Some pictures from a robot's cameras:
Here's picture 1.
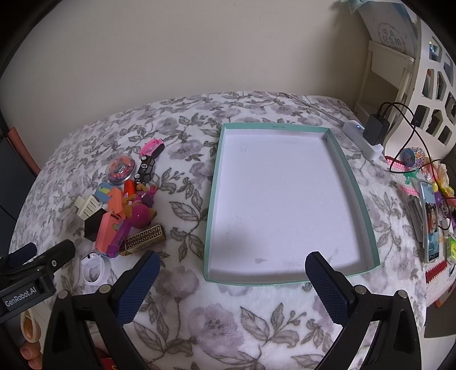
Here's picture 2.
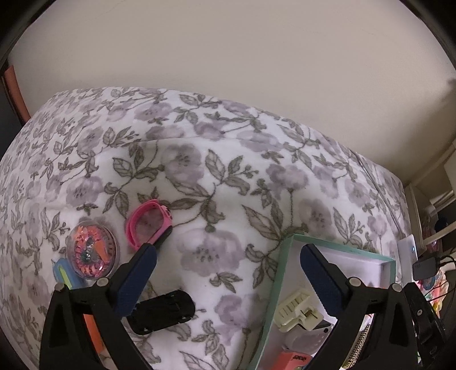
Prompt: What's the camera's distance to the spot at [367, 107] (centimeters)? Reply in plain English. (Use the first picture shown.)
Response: 43.6cm.

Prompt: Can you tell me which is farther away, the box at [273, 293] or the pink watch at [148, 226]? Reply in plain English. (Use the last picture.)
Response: The pink watch is the farther one.

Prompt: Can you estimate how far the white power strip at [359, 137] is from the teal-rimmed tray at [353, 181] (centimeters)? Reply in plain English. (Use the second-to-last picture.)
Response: Approximately 16.7cm.

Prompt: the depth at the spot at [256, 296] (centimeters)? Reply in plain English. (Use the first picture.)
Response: Estimated at 19.0cm.

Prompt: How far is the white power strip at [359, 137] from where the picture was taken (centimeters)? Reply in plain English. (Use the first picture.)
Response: The camera is 31.1cm from the white power strip at [359, 137].

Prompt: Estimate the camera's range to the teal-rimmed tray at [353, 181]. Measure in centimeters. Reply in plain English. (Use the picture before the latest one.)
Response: 24.2cm.

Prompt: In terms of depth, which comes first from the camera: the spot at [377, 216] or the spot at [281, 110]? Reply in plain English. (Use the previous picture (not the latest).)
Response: The spot at [377, 216] is nearer.

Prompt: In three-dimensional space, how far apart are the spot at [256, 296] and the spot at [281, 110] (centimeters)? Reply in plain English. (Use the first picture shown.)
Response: My estimate is 42.8cm.

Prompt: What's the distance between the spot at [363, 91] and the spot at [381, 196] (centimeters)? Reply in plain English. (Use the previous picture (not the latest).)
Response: My estimate is 46.8cm.

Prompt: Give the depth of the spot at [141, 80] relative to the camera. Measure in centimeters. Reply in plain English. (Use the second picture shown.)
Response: Looks like 33.4cm.

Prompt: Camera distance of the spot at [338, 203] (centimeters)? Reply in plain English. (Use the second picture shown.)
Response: Approximately 25.0cm.

